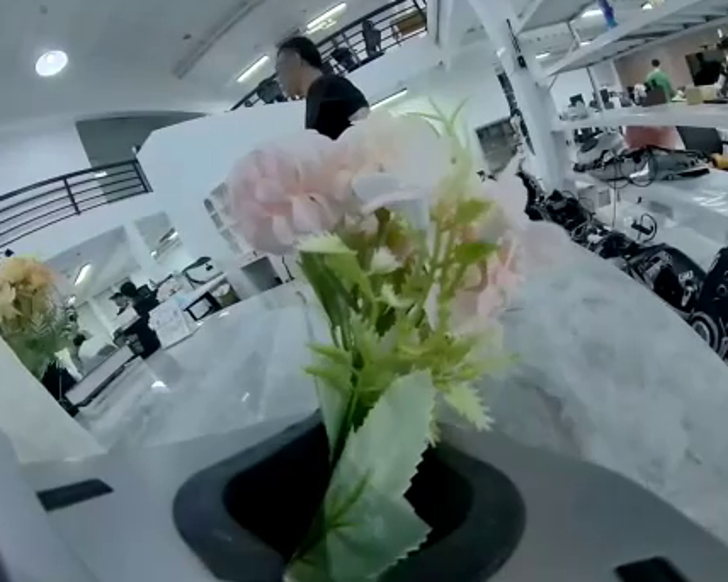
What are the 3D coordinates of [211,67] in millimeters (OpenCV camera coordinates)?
(-4068, -6080, 4965)

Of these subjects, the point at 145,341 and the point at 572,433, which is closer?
the point at 572,433

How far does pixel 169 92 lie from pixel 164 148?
125.40 inches

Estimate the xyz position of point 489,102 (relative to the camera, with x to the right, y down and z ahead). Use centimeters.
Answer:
(257.5, -381.0, 426.6)

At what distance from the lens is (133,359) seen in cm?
62.1

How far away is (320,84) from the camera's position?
875mm

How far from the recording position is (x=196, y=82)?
16.992ft

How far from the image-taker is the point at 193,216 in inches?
148.84

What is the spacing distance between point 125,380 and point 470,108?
6201 millimetres

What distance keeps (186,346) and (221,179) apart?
3886 millimetres

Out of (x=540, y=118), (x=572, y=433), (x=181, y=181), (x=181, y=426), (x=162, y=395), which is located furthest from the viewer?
(x=181, y=181)

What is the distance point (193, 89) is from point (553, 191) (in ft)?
28.025

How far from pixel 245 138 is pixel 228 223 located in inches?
53.03

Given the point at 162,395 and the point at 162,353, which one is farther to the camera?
the point at 162,353

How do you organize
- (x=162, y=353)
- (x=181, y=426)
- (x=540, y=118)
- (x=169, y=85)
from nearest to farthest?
(x=181, y=426) < (x=162, y=353) < (x=540, y=118) < (x=169, y=85)

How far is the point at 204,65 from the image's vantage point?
478.0cm

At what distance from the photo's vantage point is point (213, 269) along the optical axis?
161.52 inches

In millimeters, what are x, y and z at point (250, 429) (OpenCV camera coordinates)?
(-99, 124, 200)

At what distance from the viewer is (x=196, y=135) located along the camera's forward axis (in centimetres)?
322.6

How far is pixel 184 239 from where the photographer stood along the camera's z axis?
398.0 centimetres

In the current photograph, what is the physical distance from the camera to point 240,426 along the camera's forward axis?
21.0cm

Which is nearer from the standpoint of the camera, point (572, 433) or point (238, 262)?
point (572, 433)

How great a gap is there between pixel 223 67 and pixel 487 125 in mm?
7065
